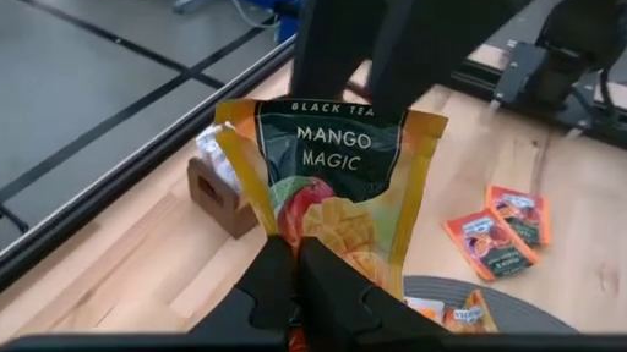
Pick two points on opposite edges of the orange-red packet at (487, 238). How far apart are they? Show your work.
True size ≈ 7.1 cm
Edges: (469, 215), (512, 271)
Size in pixels = sqrt((512 - 469)^2 + (271 - 215)^2) = 71 px
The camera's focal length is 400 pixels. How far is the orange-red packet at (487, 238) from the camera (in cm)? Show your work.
Distance = focal length * true size / size in pixels = 400 * 7.1 / 71 = 40.0 cm
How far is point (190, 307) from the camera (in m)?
0.36
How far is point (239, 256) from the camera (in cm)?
39.8
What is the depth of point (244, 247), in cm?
40.5
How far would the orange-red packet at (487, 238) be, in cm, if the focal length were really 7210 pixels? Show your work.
Distance = focal length * true size / size in pixels = 7210 * 7.1 / 71 = 721.0 cm
